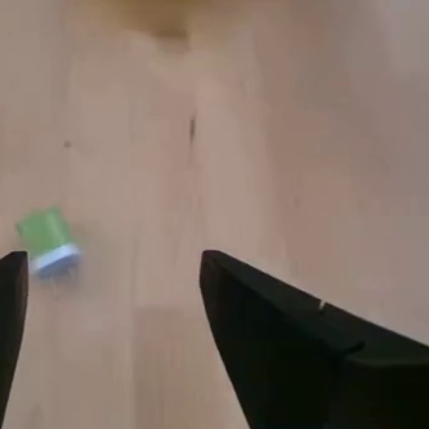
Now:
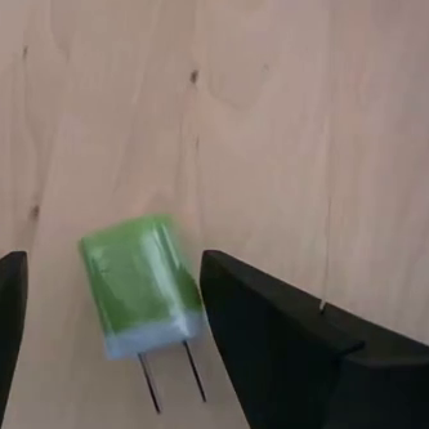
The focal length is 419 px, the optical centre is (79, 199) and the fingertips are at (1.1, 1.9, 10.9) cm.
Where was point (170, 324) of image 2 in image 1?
[59, 250]
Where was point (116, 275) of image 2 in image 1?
[35, 234]
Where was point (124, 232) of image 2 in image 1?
[37, 215]
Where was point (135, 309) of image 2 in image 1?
[44, 245]
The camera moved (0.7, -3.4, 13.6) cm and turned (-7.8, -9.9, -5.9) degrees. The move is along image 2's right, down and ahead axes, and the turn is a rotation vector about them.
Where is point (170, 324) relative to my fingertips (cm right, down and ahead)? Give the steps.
In image 1: (59, 250)
Lens distortion: small
Corrected for the turn = (59, 250) rotated by (7.8, 9.9, 5.9) degrees = (129, 194)
Shift in y = 194 - 324 = -130 px
Pixels from centre = 194 - 199 = -5 px
Depth = (focal length * move down - pixels from centre * move ahead) / shift = (419 * (-3.4) - (-5) * 13.6) / (-130) = (-1424.6 - (-68)) / (-130) = -1356.6 / (-130) = 10.4 cm
Right of the camera = (x - centre x) * depth / focal length = (170 - 79) * 10.4 / 419 = 2.3 cm
Down from the camera = (y - centre y) * depth / focal length = (324 - 199) * 10.4 / 419 = 3.1 cm
From the fingertips = (right, down, depth) - fingertips = (2.3, 3.1, 10.4) - (1.1, 1.9, 10.9) = (1.2, 1.2, -0.5) cm
Between the fingers? yes
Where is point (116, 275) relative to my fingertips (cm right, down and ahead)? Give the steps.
In image 1: (35, 234)
Lens distortion: small
Corrected for the turn = (35, 234) rotated by (7.8, 9.9, 5.9) degrees = (107, 176)
Shift in y = 176 - 275 = -99 px
Pixels from centre = 176 - 199 = -23 px
Depth = (focal length * move down - pixels from centre * move ahead) / shift = (419 * (-3.4) - (-23) * 13.6) / (-99) = (-1424.6 - (-312.8)) / (-99) = -1111.8 / (-99) = 11.2 cm
Right of the camera = (x - centre x) * depth / focal length = (116 - 79) * 11.2 / 419 = 1.0 cm
Down from the camera = (y - centre y) * depth / focal length = (275 - 199) * 11.2 / 419 = 2.0 cm
From the fingertips = (right, down, depth) - fingertips = (1.0, 2.0, 11.2) - (1.1, 1.9, 10.9) = (-0.1, 0.1, 0.3) cm
Between the fingers? yes
